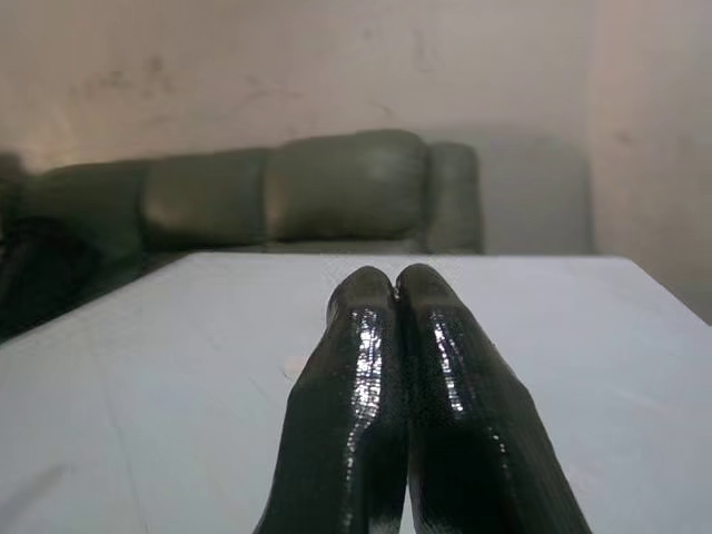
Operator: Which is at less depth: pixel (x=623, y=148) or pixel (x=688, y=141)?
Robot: Pixel (x=688, y=141) is nearer the lens.
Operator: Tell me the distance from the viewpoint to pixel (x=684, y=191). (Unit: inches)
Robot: Depth: 31.8 inches.
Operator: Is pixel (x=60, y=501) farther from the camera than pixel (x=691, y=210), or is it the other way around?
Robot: pixel (x=691, y=210)
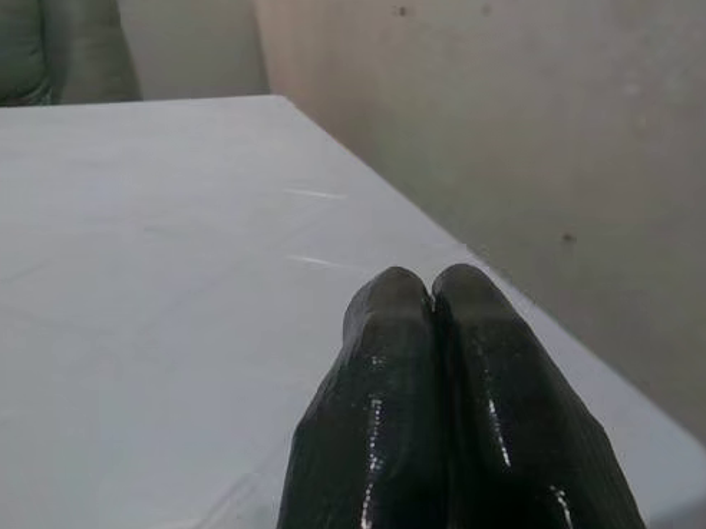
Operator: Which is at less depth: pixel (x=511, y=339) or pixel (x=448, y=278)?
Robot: Pixel (x=511, y=339) is nearer the lens.
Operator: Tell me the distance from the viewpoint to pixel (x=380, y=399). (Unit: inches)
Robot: Depth: 2.5 inches.
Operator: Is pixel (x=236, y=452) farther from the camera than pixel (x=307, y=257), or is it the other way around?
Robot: pixel (x=307, y=257)
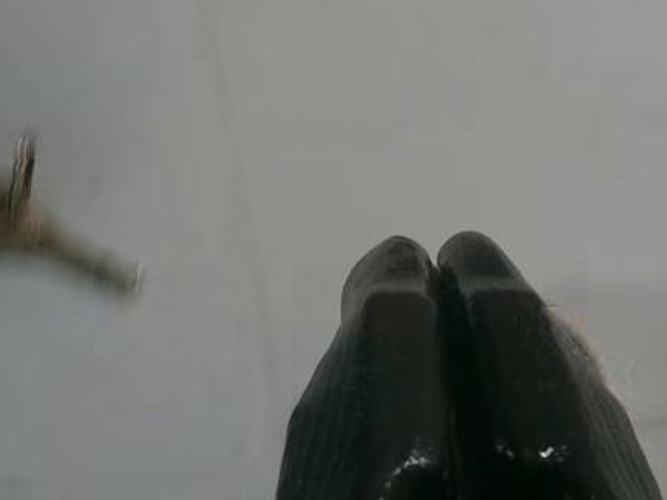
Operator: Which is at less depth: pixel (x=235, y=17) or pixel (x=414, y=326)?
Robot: Pixel (x=414, y=326) is nearer the lens.
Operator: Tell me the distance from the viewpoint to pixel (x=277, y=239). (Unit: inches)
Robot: Depth: 7.0 inches.
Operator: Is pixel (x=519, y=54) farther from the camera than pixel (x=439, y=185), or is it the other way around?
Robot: pixel (x=519, y=54)
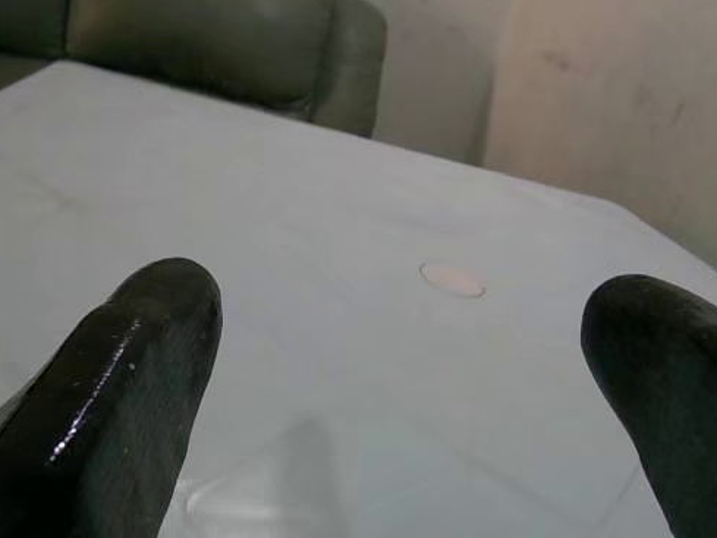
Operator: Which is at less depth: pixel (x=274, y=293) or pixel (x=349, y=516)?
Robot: Pixel (x=349, y=516) is nearer the lens.
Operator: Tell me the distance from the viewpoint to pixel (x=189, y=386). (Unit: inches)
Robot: Depth: 3.4 inches.
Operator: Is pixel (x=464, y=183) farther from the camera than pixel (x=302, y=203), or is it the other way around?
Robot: pixel (x=464, y=183)
